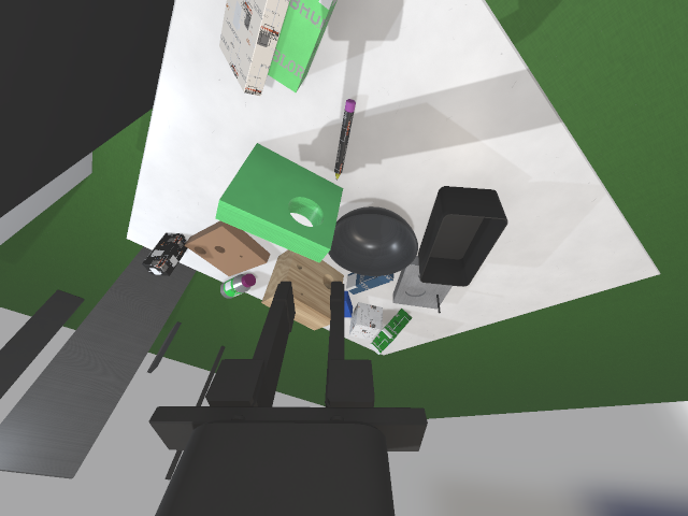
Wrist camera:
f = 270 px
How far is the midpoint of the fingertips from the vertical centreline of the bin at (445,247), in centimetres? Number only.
24.3
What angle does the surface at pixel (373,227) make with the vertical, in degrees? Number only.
90
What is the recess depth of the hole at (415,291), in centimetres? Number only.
0.4
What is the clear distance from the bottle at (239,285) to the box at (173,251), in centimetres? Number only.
11.4
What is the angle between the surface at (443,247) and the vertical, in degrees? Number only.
90
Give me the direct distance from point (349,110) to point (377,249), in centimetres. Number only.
24.7
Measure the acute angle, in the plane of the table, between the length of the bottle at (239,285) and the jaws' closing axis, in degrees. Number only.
38
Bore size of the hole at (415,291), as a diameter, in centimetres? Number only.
4.1
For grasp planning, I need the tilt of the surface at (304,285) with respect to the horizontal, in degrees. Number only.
90
